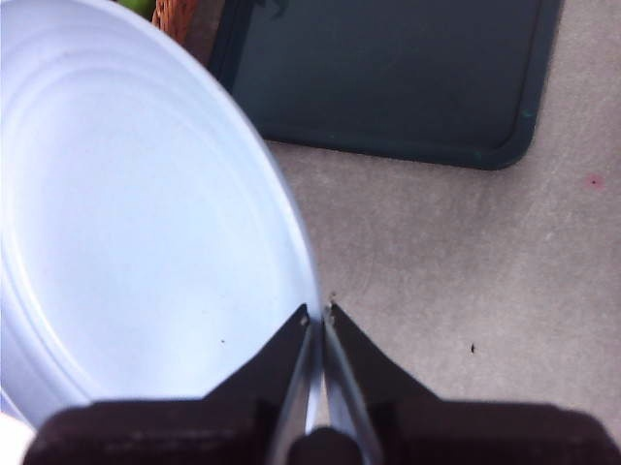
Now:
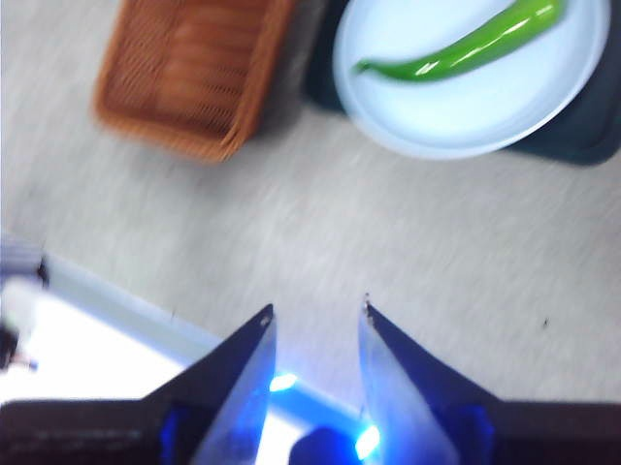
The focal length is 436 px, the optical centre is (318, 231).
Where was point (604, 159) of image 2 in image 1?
[515, 159]
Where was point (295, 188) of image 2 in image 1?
hidden
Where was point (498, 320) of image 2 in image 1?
[421, 349]
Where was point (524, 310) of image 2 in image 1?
[448, 335]
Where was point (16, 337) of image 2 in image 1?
out of view
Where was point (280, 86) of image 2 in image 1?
hidden
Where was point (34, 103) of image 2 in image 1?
out of view
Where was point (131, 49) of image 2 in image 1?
hidden
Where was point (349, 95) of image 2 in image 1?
hidden
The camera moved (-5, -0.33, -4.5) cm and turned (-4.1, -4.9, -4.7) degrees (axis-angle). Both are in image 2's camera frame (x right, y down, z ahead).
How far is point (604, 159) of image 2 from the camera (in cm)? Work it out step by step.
Same point in image 1: (515, 159)
Lens distortion: small
With the camera's turn undone = (515, 159) rotated by (4.1, 4.9, 4.7) degrees = (572, 142)
Shift in x = 572 - 604 = -32 px
Pixels from centre = 572 - 318 = 254 px
Depth = (focal length * move right - pixels from centre * move ahead) / shift = (436 * (-5) - 254 * (-4.5)) / (-32) = (-2180 - (-1143)) / (-32) = -1037 / (-32) = 32.4 cm
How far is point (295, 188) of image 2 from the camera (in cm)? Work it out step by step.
Same point in image 1: hidden, so can't triangulate
Estimated depth: about 42.0 cm
